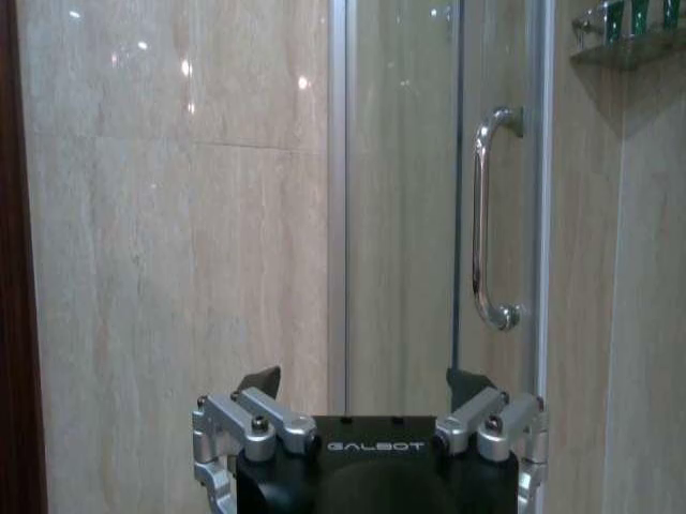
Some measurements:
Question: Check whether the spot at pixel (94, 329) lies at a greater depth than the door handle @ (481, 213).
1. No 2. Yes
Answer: 2. Yes

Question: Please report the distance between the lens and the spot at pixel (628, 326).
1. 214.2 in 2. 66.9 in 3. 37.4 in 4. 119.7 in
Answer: 3. 37.4 in

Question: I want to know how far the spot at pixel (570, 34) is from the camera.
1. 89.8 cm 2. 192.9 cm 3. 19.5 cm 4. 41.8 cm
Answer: 1. 89.8 cm

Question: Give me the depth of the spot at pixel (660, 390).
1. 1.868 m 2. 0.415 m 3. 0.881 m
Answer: 3. 0.881 m

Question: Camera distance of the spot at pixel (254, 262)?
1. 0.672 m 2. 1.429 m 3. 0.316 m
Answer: 1. 0.672 m

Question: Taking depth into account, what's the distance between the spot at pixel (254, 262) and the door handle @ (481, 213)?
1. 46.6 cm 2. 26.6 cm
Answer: 1. 46.6 cm

